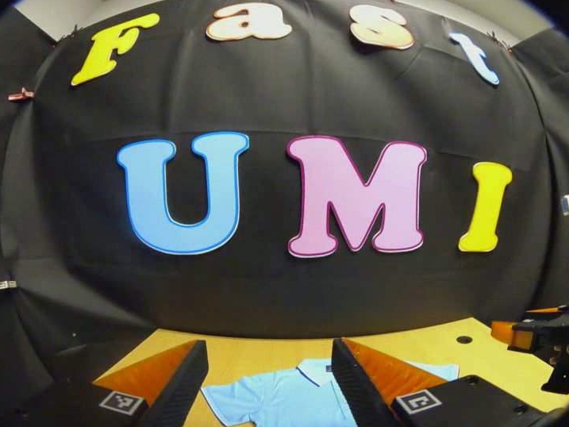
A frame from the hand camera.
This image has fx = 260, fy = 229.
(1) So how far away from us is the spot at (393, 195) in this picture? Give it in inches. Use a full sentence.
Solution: The spot at (393, 195) lies at roughly 21.7 in from the camera.
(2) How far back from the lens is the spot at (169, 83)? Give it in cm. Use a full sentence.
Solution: The z-distance from the camera to the spot at (169, 83) is 52.3 cm.
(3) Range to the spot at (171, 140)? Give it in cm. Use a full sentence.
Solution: Looking through the camera, the spot at (171, 140) is about 52.8 cm away.
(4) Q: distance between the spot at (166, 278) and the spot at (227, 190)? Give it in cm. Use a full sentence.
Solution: The vector from the spot at (166, 278) to the spot at (227, 190) has a length of 30.8 cm.
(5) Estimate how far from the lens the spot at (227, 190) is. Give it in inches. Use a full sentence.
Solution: Measured from the camera, the spot at (227, 190) is 21.2 in away.
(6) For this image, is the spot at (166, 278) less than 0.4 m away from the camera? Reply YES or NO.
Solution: NO
